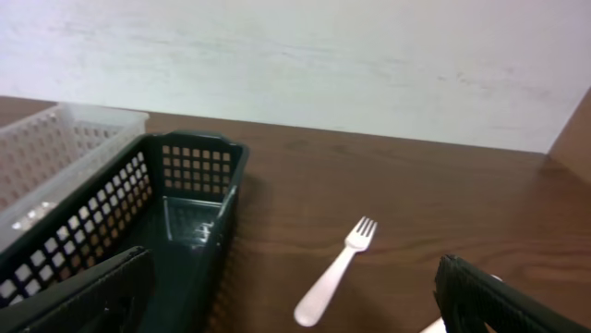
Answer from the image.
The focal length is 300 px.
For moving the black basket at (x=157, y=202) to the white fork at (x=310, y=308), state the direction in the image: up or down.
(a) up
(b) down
b
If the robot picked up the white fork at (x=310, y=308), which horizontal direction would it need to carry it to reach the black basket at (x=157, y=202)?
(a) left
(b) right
a
